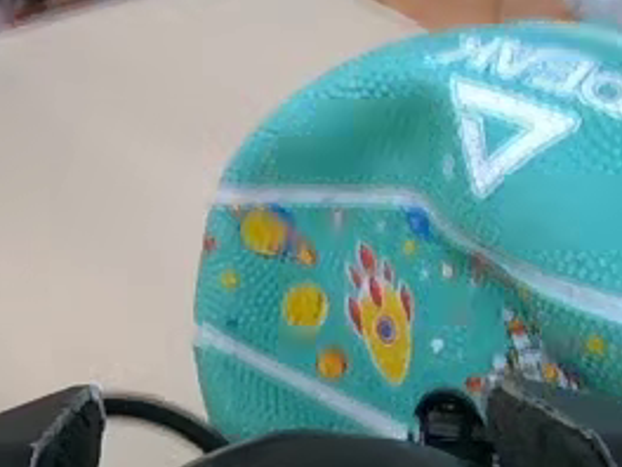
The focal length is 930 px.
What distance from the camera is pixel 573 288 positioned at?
0.586 ft

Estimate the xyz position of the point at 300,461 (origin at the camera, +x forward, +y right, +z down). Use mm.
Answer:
(82, -1, 20)

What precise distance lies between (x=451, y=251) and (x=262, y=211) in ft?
0.169

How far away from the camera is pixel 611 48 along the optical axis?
7.92 inches

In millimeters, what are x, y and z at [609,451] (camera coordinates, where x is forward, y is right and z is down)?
(74, 23, 17)

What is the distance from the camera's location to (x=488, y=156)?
0.651 feet

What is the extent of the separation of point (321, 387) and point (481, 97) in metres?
0.082

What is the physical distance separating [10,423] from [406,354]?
15.4cm

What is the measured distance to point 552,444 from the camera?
3.24 inches

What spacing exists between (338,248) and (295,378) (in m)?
0.036

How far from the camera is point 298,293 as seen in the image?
9.40 inches

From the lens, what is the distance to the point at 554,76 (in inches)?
7.85

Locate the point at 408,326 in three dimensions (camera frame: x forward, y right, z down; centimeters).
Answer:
(22.4, 2.3, 2.2)

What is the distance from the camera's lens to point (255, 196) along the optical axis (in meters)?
0.239

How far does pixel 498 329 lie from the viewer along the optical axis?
20.4cm

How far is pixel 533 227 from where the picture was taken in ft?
0.613
